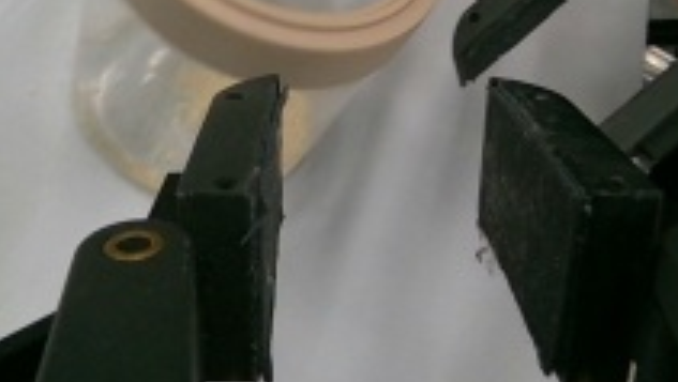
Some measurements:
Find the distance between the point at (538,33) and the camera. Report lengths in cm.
The depth is 30.3 cm.
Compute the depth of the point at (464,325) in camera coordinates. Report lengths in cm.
Around 23.6 cm.
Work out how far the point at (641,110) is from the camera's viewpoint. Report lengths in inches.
I'd say 7.0 in.
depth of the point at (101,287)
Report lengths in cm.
The camera is 6.7 cm from the point at (101,287).
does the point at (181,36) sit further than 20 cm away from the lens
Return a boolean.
false
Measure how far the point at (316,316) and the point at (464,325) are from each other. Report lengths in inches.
Just about 2.1 in.
